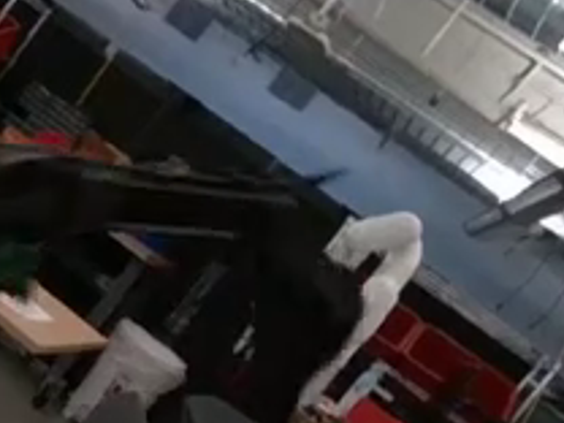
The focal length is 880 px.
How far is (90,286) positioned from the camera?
469.8cm

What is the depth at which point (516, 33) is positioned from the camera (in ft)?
13.80

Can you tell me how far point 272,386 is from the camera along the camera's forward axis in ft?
2.29

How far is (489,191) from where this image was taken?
5.13 meters

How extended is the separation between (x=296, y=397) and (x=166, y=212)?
0.20 metres

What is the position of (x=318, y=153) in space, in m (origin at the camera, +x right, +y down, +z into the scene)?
(0.181, -0.327, 5.274)

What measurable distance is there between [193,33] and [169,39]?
0.485 ft

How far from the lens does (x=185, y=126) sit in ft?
17.05

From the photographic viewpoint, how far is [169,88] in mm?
5235

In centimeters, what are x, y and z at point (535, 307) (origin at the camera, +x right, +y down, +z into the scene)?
(137.1, 55.2, 527.7)

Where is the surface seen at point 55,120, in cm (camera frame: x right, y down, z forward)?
(-133.0, -54.0, 508.1)

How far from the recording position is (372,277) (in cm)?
258.3

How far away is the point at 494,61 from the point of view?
454.6 cm

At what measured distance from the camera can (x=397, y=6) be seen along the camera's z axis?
4601 millimetres
